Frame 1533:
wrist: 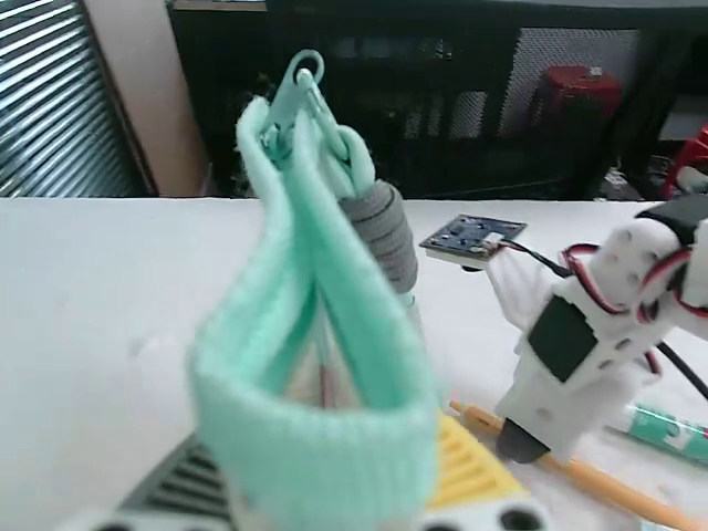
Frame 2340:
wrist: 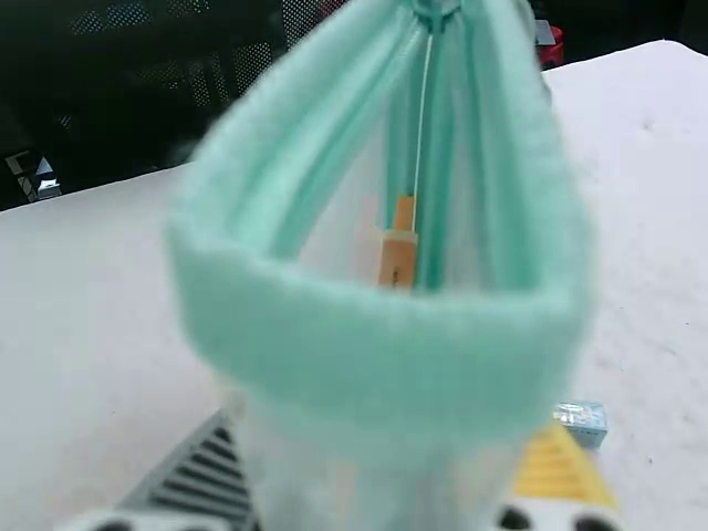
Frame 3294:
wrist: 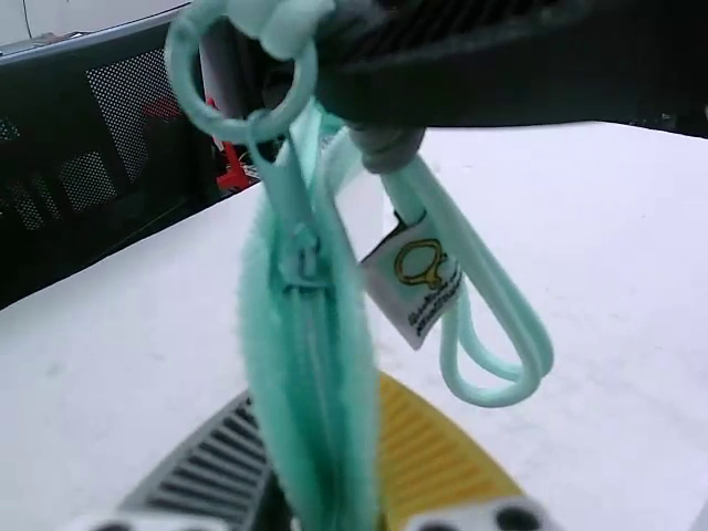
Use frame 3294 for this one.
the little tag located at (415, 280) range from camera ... 126 millimetres
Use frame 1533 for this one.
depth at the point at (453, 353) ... 394 millimetres
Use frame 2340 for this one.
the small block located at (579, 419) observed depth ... 237 millimetres
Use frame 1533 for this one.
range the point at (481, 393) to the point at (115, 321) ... 315 millimetres
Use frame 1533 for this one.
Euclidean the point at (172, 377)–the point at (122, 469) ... 79 millimetres
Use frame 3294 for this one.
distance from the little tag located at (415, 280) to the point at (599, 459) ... 219 millimetres
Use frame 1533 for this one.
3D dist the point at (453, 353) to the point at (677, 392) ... 166 millimetres
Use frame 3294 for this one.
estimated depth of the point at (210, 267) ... 468 millimetres
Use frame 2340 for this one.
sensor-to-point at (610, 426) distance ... 240 millimetres
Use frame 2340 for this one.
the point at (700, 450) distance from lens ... 227 millimetres
